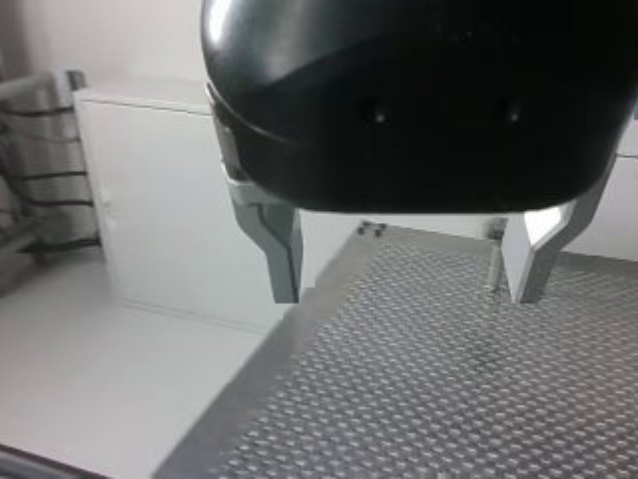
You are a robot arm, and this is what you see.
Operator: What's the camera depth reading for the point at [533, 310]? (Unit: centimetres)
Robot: ~80 centimetres.
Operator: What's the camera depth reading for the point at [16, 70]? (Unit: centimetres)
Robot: ~214 centimetres.
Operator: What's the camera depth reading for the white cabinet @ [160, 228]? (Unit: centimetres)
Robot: ~191 centimetres.
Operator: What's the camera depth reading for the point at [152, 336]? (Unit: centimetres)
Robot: ~197 centimetres.
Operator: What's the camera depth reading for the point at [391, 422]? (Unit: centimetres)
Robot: ~61 centimetres.
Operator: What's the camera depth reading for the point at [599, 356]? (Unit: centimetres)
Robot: ~70 centimetres.
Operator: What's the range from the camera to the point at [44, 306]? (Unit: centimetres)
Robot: ~215 centimetres.
